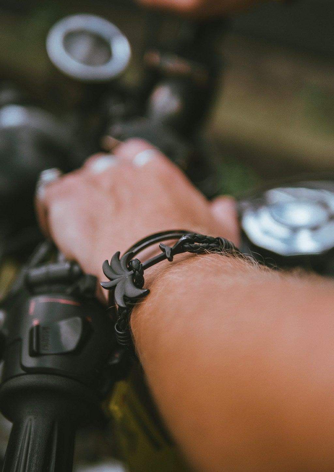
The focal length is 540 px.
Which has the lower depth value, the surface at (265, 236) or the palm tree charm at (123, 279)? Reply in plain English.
Between the surface at (265, 236) and the palm tree charm at (123, 279), the lens is nearest to the palm tree charm at (123, 279).
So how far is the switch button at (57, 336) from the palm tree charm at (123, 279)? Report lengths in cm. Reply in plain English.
Measured point to point, the switch button at (57, 336) and the palm tree charm at (123, 279) are 3.7 centimeters apart.
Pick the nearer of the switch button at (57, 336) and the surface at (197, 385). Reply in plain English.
Of the switch button at (57, 336) and the surface at (197, 385), nearest the camera position is the surface at (197, 385).
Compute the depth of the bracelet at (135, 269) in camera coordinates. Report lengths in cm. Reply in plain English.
From the viewpoint of this photo, the bracelet at (135, 269) is 22.6 centimeters away.
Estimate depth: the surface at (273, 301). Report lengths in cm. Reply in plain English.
The surface at (273, 301) lies at roughly 20.1 centimeters from the camera.
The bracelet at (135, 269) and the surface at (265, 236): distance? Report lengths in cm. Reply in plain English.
The straight-line distance between the bracelet at (135, 269) and the surface at (265, 236) is 12.8 centimeters.
